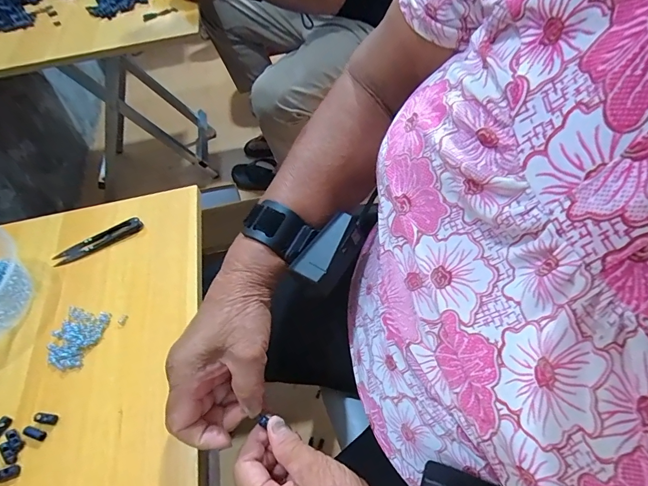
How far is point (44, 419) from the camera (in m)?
0.329
